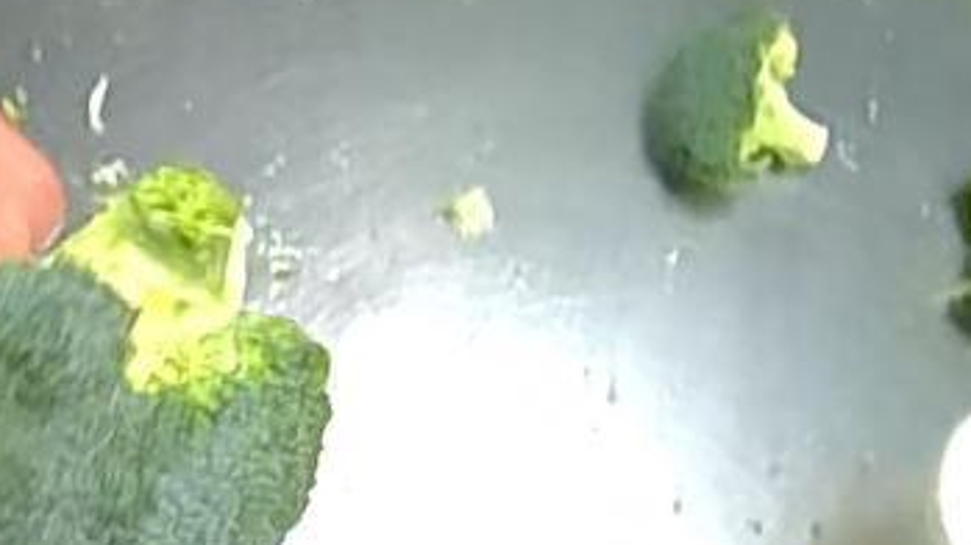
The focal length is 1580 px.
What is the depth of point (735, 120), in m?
0.446
